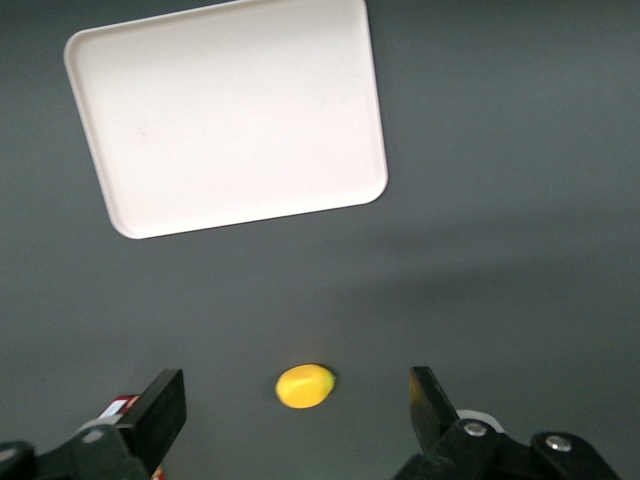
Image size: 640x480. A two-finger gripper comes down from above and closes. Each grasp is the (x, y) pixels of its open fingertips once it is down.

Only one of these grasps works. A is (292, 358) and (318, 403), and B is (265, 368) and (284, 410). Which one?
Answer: A

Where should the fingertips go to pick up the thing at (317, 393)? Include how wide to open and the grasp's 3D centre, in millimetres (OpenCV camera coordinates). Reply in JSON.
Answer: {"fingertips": [[275, 381], [332, 367]], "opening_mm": 90, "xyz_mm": [-29, 192, 576]}

